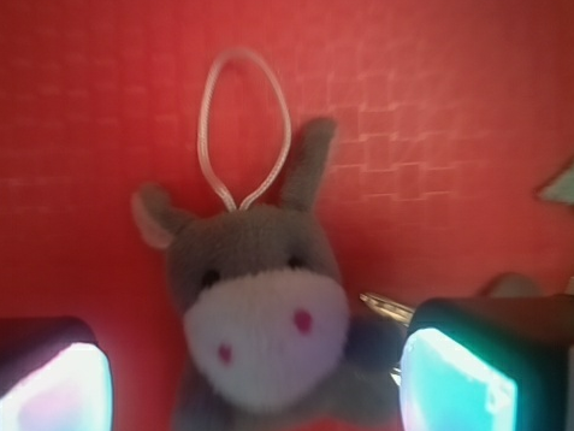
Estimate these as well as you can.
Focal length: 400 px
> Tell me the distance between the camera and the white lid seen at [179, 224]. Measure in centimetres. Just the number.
no white lid in this image
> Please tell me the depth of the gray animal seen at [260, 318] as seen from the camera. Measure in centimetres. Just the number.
7.2
